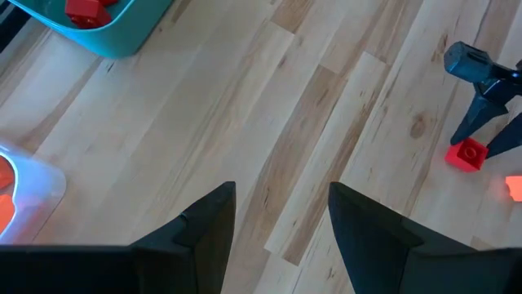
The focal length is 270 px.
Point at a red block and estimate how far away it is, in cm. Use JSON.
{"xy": [466, 154], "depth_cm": 31.6}
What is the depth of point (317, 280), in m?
0.288
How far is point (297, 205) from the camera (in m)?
0.299
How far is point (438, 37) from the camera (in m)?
0.359
